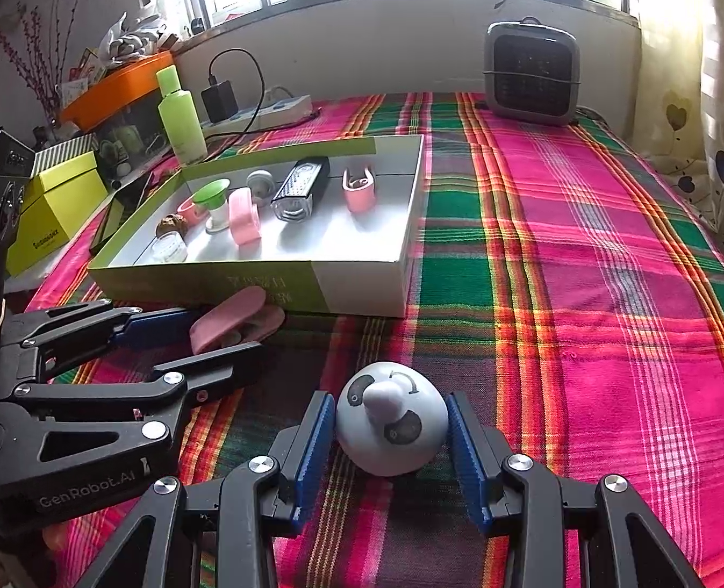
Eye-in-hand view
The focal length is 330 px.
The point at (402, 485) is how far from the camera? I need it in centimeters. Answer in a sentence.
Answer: The point at (402, 485) lies at roughly 10.4 cm from the camera.
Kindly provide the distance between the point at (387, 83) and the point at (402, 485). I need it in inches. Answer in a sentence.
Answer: The direct distance between the point at (387, 83) and the point at (402, 485) works out to 24.9 in.
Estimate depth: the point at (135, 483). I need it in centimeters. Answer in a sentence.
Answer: In this image, the depth of the point at (135, 483) is roughly 6.2 cm.
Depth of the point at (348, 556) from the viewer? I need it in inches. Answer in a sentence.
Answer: The point at (348, 556) is at a depth of 3.5 in.
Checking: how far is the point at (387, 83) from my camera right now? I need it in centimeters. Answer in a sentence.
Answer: Looking through the camera, the point at (387, 83) is about 53.0 cm away.
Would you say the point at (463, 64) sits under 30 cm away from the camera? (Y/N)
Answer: N
